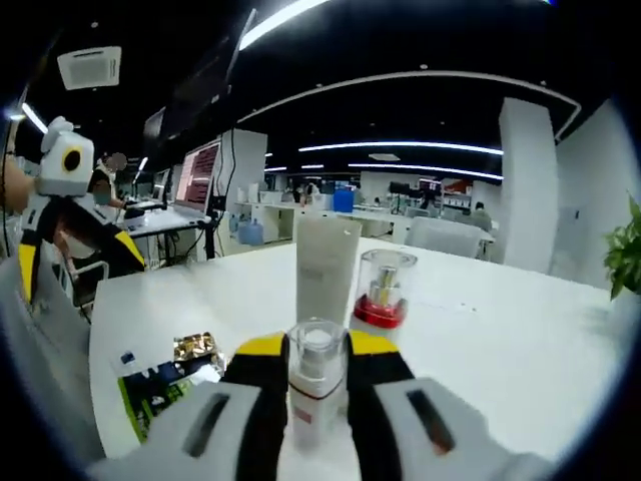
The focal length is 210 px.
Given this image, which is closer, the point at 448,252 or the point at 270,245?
the point at 448,252

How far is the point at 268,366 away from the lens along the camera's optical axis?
7.2 cm

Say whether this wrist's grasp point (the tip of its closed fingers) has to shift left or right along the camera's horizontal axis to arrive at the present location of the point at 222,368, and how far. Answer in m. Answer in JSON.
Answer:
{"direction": "left", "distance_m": 0.125}

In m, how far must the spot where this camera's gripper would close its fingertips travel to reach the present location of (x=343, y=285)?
0.039

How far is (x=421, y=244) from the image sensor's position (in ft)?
3.514

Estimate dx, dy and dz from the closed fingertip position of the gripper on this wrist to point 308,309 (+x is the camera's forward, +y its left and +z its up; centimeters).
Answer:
(4.6, 1.9, -0.4)

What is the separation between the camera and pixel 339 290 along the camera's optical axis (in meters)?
0.160

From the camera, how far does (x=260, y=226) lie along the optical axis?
3590mm

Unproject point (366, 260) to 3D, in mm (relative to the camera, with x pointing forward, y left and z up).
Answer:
(149, -35, -15)

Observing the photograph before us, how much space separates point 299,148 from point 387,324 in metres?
5.437

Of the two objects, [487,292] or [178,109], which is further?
[178,109]

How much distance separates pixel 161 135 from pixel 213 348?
88.2cm

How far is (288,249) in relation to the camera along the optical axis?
2.649 ft

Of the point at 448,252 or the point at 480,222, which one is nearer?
the point at 448,252

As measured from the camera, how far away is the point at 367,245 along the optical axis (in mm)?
953

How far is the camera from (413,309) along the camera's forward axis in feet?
1.232

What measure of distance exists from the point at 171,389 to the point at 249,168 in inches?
192.03

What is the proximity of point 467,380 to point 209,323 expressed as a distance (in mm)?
388

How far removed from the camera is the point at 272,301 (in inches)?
15.44

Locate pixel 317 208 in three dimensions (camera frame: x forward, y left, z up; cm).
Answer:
(305.7, 0.4, 44.8)

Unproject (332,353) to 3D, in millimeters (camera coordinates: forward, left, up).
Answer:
(94, -7, -57)

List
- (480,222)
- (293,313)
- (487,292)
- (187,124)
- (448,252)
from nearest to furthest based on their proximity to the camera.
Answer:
(293,313) → (487,292) → (187,124) → (448,252) → (480,222)

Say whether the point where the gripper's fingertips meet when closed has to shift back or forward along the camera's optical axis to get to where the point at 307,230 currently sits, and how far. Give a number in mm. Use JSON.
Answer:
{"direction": "forward", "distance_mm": 43}

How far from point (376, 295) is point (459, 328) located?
0.945ft

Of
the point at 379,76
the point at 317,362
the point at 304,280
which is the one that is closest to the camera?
the point at 317,362

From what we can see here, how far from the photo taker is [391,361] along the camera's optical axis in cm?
7.7

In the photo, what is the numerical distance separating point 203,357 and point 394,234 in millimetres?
2321
